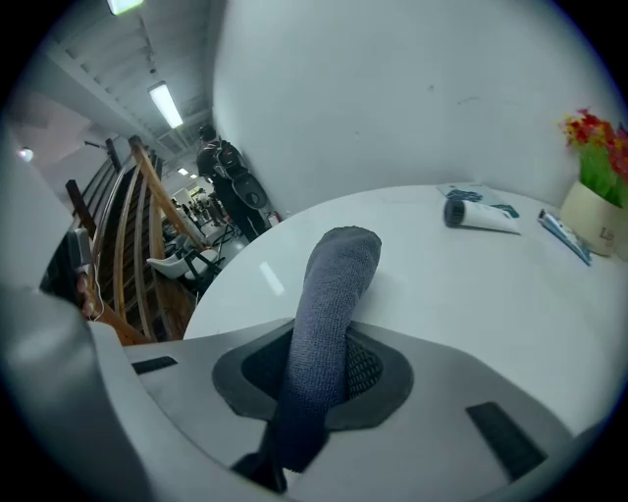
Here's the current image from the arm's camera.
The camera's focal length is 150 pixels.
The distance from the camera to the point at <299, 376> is 0.066 metres.
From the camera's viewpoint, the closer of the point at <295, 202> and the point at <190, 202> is the point at <295, 202>.
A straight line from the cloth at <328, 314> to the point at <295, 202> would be 1.138 metres long.
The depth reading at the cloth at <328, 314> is 0.078 metres.
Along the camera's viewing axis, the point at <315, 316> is 0.079 metres out.
